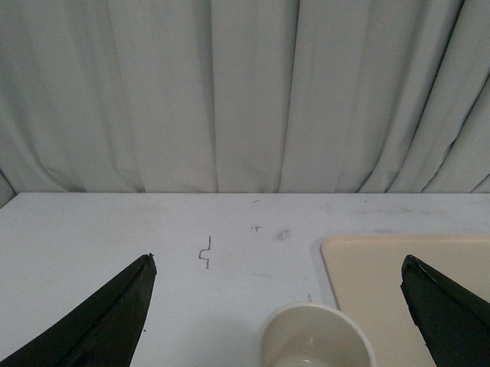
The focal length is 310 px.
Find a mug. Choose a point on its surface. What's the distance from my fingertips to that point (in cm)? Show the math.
Where the fingertips would meet: at (271, 252), depth ≈ 10.2 cm
Mug: at (315, 336), depth ≈ 30.4 cm
Ahead = object depth − fingertip depth = 30.4 − 10.2 = 20.2 cm
Right of the fingertips ≈ 6.2 cm
Down from the fingertips ≈ 12.8 cm
Distance = √(ahead² + right² + down²) = √(20.2² + 6.2² + 12.8²) = 24.7 cm
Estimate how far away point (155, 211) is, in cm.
56.0
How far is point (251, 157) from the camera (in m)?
0.55
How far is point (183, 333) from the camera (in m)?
0.35
